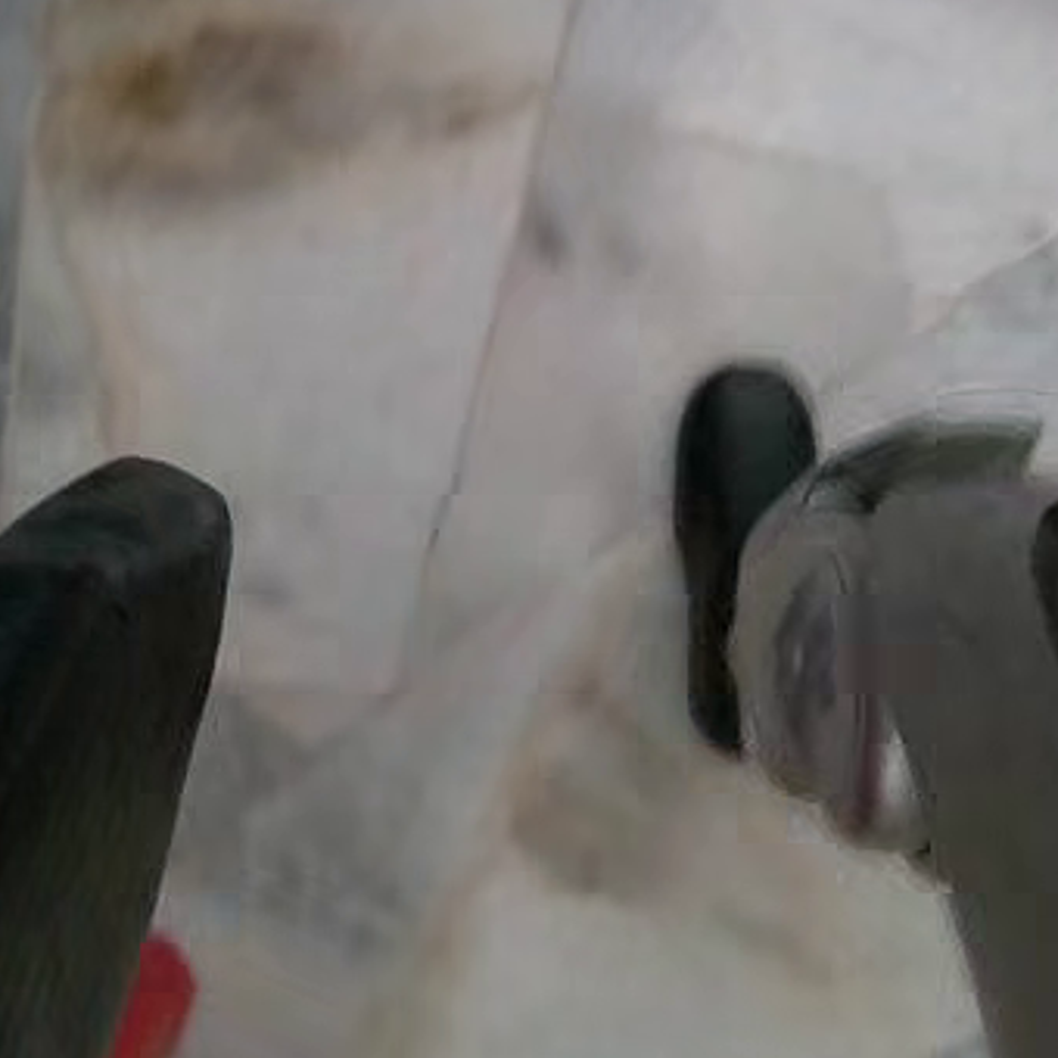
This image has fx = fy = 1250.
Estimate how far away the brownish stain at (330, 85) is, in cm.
64.2
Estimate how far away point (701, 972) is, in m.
0.646
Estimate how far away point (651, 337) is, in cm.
62.5
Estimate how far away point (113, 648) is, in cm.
7.6
